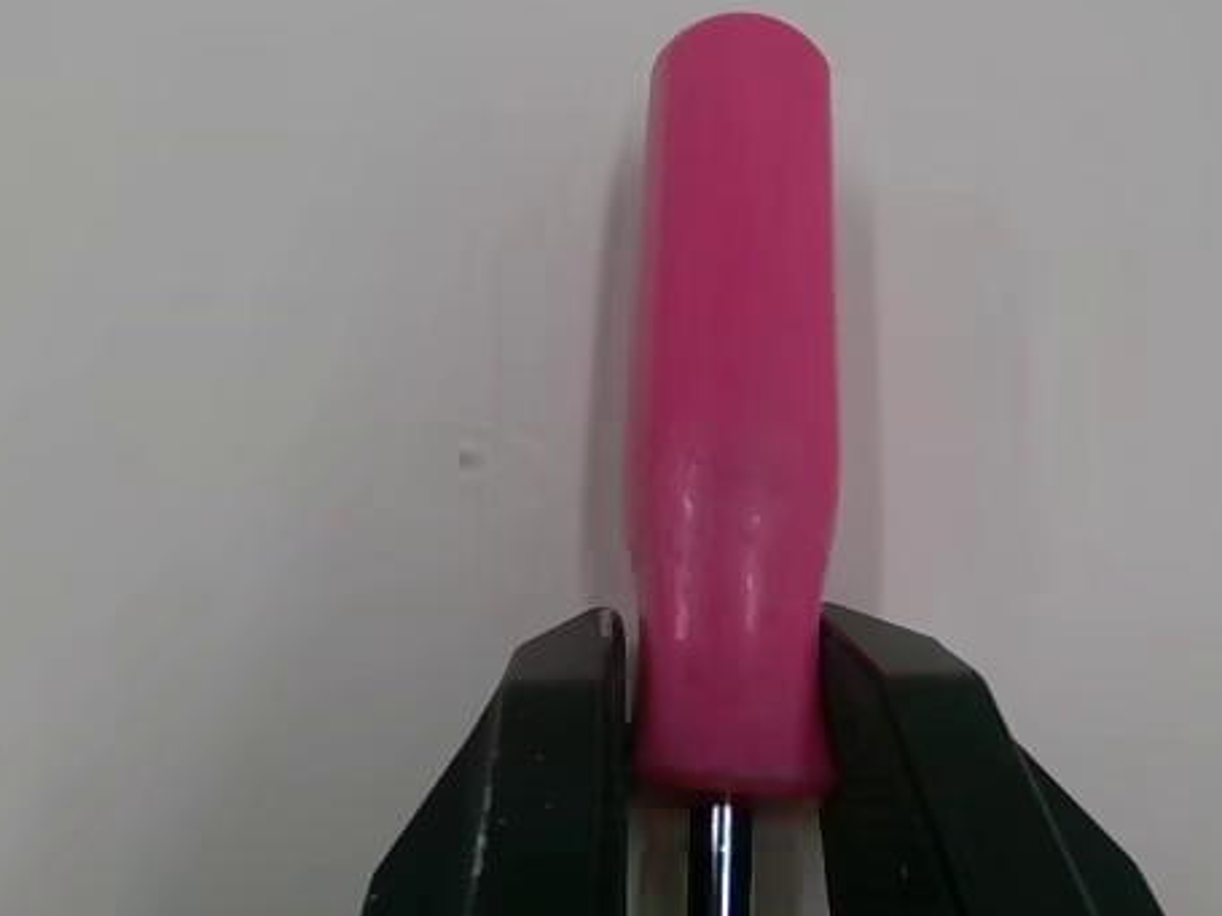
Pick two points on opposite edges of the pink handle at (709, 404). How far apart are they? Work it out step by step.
Real size ~ 1.9 cm
Opposite edges: (635, 404), (833, 404)
Size in pixels = 833 - 635 = 198 px
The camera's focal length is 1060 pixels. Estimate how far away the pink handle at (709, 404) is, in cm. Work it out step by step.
Distance from the camera = focal length * real size / size in pixels = 1060 * 1.9 / 198 = 10.2 cm
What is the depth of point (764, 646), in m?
0.088
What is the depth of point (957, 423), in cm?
12.2
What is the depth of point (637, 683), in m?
0.091
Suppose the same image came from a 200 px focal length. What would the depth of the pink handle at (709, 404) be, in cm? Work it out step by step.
Distance from the camera = focal length * real size / size in pixels = 200 * 1.9 / 198 = 1.9 cm
